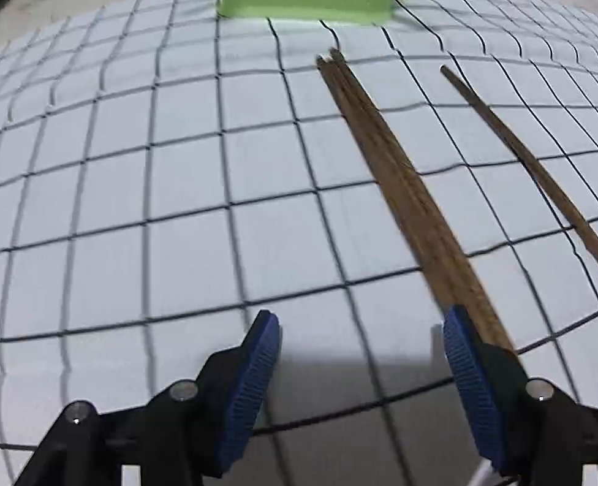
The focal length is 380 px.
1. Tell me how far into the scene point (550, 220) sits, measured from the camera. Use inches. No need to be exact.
6 inches
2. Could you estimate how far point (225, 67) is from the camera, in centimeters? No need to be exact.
21 centimeters
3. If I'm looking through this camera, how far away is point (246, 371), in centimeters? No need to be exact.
9 centimeters
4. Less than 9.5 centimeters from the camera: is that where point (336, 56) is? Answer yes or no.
no
